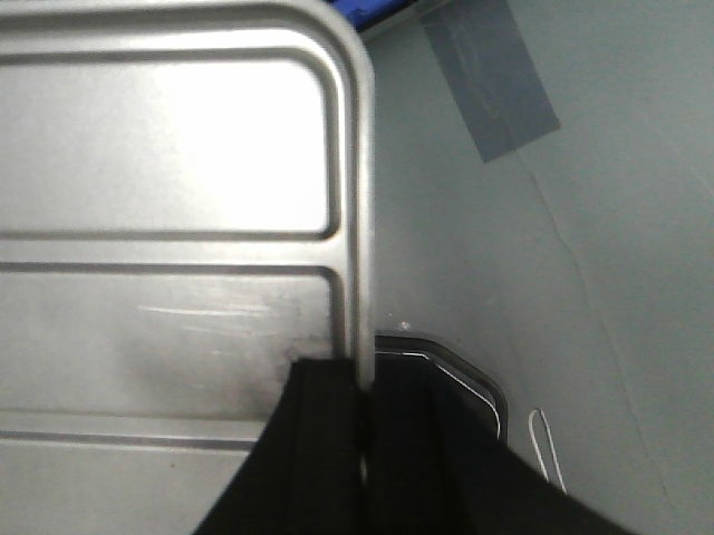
What's the as-the-crow-flies distance from the silver tray at pixel <167, 156> to point <407, 414>? (in cm)
Roughly 7.2 centimetres.

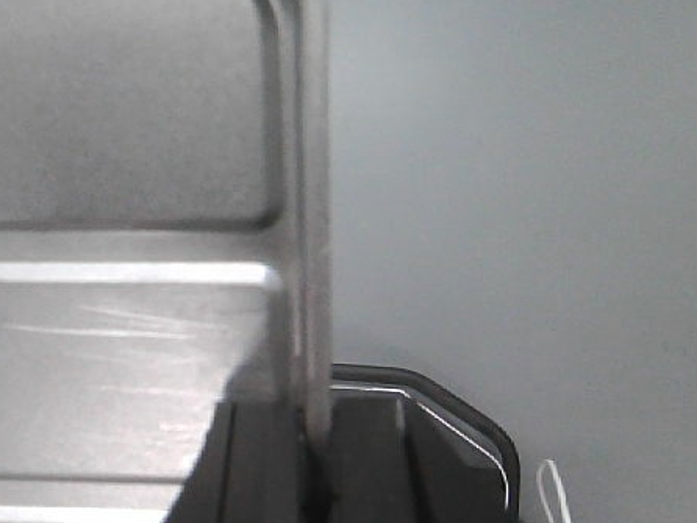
What's the as-the-crow-flies distance from point <157, 247> to point <607, 72>? (in cm)
Roughly 99.5 centimetres.

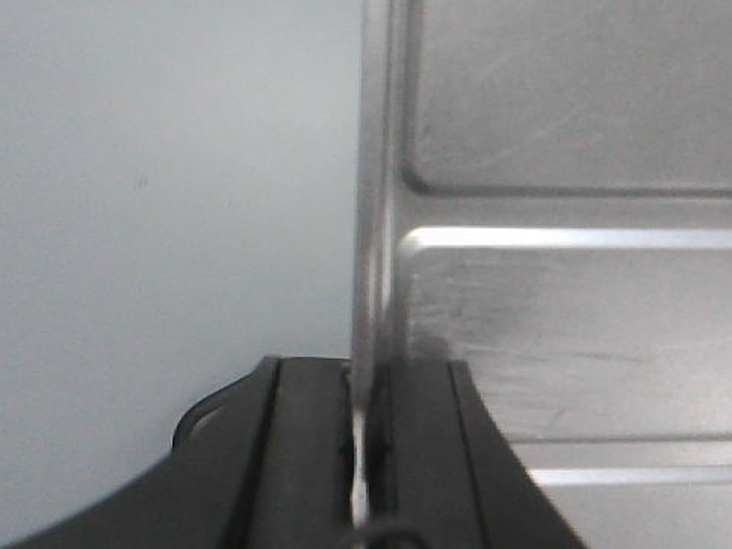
What's the as-the-crow-flies distance from point <403, 58> to the plain grey desk at pixel <111, 148>? (in cm)
Roughly 89.0 centimetres.

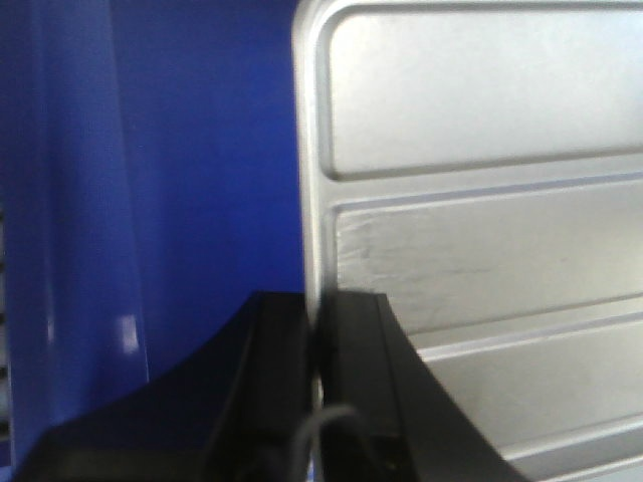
What's the as-the-crow-flies distance from point <518, 442> to the silver tray at pixel <482, 221>? (in cm)
Roughly 7.1 centimetres.

